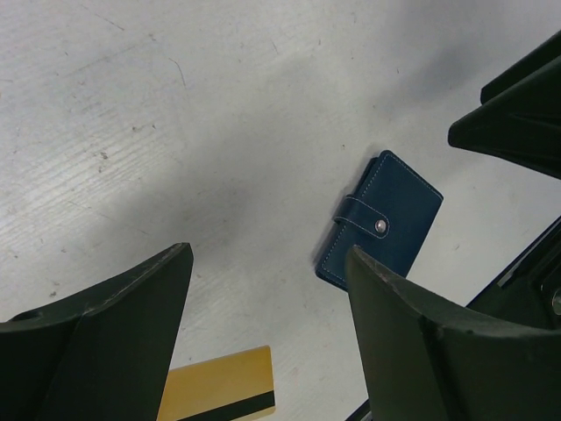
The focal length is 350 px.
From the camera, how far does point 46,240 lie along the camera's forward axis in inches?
7.63

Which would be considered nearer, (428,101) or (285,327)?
(285,327)

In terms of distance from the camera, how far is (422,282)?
30.1 centimetres

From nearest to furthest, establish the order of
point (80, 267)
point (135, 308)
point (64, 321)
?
point (64, 321)
point (135, 308)
point (80, 267)

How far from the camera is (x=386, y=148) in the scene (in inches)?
10.86

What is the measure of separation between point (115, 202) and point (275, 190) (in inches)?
4.08

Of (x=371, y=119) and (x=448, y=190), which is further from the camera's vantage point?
(x=448, y=190)

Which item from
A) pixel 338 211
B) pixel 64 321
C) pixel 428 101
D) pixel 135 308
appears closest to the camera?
pixel 64 321

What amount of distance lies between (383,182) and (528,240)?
0.207 m

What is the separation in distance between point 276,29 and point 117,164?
0.139 meters

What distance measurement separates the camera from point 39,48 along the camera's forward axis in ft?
0.611

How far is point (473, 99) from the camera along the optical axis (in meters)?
0.308

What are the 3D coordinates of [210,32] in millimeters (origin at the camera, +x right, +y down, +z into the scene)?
(-43, -116, 219)

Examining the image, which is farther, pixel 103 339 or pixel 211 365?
pixel 211 365

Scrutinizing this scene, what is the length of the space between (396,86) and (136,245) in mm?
229

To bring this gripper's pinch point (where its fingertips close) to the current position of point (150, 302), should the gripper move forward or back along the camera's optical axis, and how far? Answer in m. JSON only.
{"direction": "back", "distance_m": 0.044}

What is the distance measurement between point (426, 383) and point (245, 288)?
0.182m

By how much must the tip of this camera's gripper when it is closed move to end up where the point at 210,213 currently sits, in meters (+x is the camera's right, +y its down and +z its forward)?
(-0.040, -0.018, 0.078)

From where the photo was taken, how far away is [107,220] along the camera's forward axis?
205 mm

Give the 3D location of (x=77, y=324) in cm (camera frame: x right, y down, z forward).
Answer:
(-4.0, 2.2, 6.9)

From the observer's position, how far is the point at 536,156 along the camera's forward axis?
174mm

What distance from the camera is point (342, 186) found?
0.264m

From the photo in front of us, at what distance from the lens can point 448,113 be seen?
0.977 ft

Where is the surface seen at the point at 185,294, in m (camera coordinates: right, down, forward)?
(-0.039, 0.033, 0.144)

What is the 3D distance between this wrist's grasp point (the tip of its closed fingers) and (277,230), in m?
0.097

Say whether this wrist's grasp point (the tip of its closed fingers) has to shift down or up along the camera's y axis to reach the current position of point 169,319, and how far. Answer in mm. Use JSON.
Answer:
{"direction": "down", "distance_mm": 21}

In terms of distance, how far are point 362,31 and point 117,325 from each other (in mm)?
263
